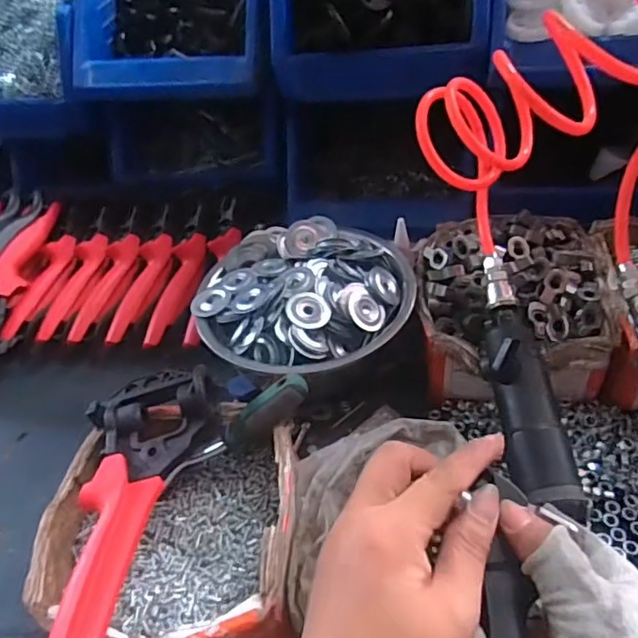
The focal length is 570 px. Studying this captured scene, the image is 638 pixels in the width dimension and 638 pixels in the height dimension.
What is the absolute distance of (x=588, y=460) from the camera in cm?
41.1

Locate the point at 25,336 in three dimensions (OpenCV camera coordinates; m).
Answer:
(-0.297, 0.018, 0.571)

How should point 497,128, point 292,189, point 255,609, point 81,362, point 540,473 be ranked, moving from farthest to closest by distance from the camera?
point 292,189 > point 81,362 > point 497,128 > point 540,473 > point 255,609

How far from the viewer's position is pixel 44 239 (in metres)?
0.616

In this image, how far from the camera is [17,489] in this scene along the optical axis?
465mm

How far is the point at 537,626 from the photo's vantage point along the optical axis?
26.3 centimetres

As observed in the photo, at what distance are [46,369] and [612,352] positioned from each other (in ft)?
1.649

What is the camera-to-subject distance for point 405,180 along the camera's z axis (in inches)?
26.47

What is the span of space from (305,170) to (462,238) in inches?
10.36

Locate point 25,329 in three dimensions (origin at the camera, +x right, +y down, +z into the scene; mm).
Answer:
(-297, 11, 573)

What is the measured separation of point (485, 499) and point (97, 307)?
1.424ft

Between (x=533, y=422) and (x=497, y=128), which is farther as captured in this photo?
(x=497, y=128)

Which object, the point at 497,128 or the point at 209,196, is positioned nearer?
the point at 497,128

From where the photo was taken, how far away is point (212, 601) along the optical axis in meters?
0.347

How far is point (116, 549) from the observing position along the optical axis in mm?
321

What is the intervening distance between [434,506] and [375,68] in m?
0.425

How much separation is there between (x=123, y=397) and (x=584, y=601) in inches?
11.96

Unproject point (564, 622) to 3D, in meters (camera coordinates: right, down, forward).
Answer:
(0.105, 0.129, 0.241)

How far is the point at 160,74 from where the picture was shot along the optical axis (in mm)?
588

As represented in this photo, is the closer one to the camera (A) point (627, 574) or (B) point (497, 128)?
(A) point (627, 574)

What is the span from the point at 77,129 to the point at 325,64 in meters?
0.306

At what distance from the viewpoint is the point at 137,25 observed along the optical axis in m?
0.630

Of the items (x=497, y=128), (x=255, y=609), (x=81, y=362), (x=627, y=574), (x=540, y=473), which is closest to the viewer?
(x=627, y=574)
